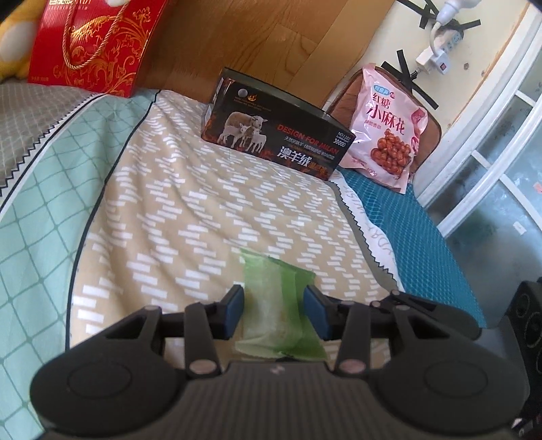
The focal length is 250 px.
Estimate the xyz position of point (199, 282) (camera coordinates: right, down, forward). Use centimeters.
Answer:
(-5.0, 3.2, 15.4)

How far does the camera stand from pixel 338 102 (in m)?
0.481

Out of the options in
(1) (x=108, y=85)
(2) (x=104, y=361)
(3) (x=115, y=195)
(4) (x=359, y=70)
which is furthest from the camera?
(4) (x=359, y=70)

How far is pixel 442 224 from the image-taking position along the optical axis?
60.0 cm

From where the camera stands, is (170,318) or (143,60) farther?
(143,60)

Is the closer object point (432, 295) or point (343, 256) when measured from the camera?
point (343, 256)

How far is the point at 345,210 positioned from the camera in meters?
0.329

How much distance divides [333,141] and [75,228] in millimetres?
319

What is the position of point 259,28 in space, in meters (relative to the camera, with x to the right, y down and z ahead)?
(-0.031, -0.358, 0.335)

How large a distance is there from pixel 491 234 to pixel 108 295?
743mm

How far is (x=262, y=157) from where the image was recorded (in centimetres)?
32.5

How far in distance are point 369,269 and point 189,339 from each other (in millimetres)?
230

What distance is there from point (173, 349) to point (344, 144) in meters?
0.328

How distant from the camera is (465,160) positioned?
1.905 feet

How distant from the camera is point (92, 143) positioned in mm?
171

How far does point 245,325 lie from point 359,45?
0.509 m

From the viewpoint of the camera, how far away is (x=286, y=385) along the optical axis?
5.3 cm

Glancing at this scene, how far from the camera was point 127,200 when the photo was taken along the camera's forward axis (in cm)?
16.3

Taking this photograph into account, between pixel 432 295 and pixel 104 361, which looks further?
pixel 432 295

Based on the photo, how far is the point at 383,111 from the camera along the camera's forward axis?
1.414 ft

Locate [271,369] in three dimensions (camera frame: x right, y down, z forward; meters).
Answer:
(-0.002, 0.036, 0.059)

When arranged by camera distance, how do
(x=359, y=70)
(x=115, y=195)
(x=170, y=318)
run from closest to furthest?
(x=170, y=318) → (x=115, y=195) → (x=359, y=70)

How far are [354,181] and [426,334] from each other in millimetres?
378
